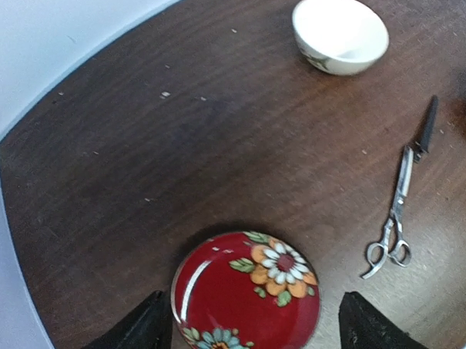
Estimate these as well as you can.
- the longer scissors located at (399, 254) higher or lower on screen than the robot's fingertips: higher
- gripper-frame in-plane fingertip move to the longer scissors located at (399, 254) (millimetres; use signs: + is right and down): (168, 107)
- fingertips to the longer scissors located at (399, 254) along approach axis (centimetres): 13.7
